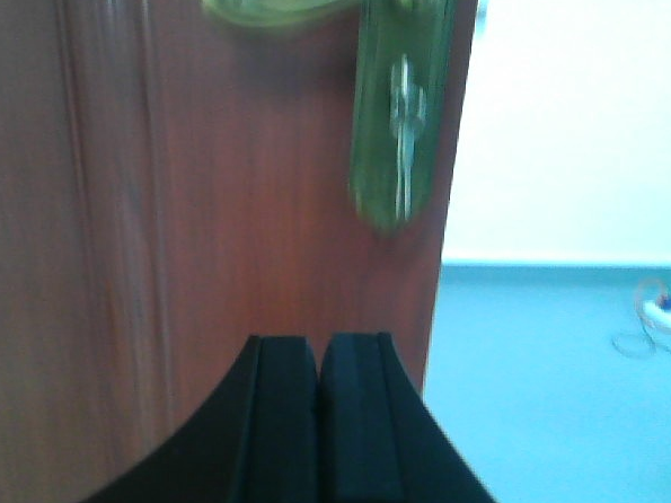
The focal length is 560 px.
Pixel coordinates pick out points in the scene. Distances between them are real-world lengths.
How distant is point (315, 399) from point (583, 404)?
191.2 centimetres

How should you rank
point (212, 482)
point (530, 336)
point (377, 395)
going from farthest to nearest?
point (530, 336) → point (377, 395) → point (212, 482)

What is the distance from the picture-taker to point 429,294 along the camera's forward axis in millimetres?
419

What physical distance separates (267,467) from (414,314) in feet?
1.10

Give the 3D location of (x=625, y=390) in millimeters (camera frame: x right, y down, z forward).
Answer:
(932, 447, 1860)

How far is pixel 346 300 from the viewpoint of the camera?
372 mm

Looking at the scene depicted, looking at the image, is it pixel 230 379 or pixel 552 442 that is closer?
pixel 230 379

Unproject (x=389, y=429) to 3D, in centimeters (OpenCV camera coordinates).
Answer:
(0.8, 2.7, 8.5)

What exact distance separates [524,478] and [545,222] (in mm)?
1247

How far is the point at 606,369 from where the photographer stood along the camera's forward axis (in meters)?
1.97

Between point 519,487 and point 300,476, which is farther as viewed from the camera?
point 519,487

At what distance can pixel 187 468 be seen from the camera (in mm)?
73

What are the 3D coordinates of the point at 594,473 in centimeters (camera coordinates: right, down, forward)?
(67.9, 58.1, 152.1)

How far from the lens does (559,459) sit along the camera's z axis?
1.56 meters

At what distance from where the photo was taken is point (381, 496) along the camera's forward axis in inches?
2.81

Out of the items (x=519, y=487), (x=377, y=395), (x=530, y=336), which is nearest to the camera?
(x=377, y=395)

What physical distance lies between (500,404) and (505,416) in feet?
0.18

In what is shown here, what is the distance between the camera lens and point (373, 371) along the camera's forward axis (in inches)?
3.90

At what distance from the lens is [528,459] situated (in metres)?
1.55

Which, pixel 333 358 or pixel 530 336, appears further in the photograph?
pixel 530 336

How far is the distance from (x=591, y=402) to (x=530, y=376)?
7.57 inches

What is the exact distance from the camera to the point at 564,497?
4.709 feet

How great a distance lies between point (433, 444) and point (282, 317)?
0.961 feet
